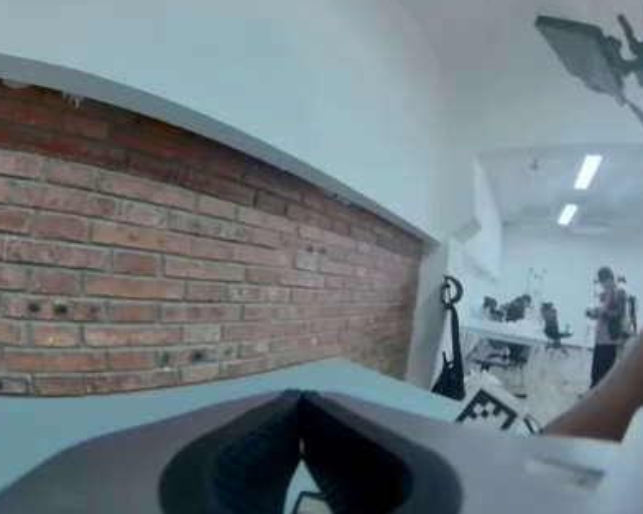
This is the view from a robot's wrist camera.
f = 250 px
farthest of the spot at pixel (357,214) and the spot at pixel (425,327):
the spot at pixel (425,327)
the spot at pixel (415,194) distance from viewpoint:
1.26 metres
less depth (the spot at pixel (436,156) vs the spot at pixel (421,174)):
the spot at pixel (421,174)
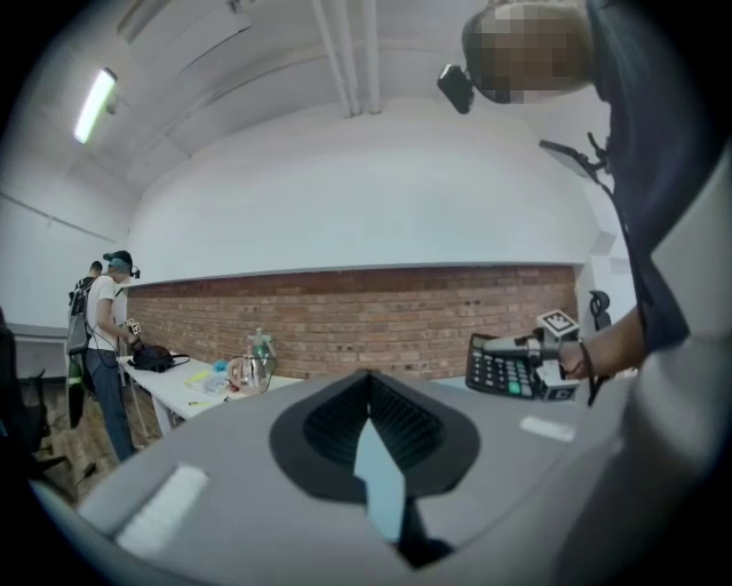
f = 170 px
farthest of the spot at pixel (415,350) and the calculator near (503,370):
the spot at pixel (415,350)
the spot at pixel (344,311) distance from viewpoint:
1.01 metres
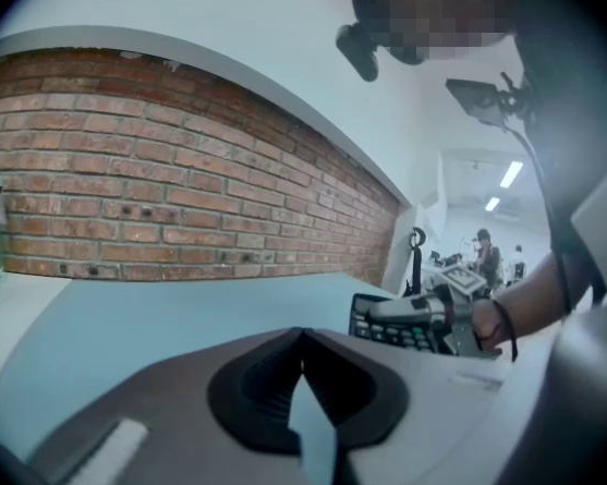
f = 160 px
farthest of the calculator near (398,328) and the spot at pixel (324,253):
the spot at pixel (324,253)
the spot at pixel (208,148) distance from viewpoint:
0.43 metres
